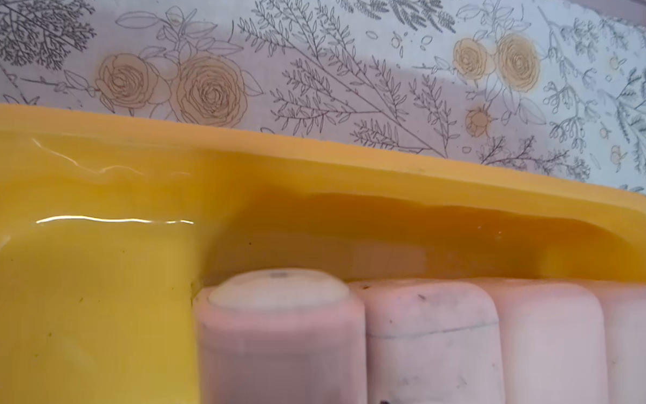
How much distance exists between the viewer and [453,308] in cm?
13.3

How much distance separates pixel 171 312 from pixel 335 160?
0.107 metres

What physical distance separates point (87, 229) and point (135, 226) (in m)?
0.021

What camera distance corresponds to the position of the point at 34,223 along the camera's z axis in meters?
0.149

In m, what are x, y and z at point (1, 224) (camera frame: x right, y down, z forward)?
(-0.140, 0.009, 0.142)

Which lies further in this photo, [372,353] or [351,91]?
[351,91]

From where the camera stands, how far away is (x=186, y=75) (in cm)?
18.7

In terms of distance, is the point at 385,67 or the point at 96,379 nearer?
the point at 96,379

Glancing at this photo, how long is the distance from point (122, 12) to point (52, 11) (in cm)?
3.2

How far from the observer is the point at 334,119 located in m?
0.217

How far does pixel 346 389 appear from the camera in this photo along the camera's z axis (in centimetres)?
9.8

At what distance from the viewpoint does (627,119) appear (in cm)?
31.4

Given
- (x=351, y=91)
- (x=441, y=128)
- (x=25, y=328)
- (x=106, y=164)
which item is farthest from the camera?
(x=441, y=128)

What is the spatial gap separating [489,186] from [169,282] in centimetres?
14.9

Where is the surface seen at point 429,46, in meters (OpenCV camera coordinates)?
(0.067, -0.092, 0.249)

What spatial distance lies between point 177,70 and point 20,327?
13.5 centimetres

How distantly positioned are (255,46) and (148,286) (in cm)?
13.2

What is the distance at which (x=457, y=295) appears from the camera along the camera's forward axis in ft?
0.449

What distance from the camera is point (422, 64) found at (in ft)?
0.805

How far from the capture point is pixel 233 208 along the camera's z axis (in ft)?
0.569

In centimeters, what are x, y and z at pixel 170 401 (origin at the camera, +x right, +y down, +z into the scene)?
(-7.4, 9.0, 16.3)

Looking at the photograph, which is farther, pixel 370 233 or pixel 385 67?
pixel 385 67

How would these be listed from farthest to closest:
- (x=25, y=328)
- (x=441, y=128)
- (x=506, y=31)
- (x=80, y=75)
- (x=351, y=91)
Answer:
(x=506, y=31) → (x=441, y=128) → (x=351, y=91) → (x=80, y=75) → (x=25, y=328)
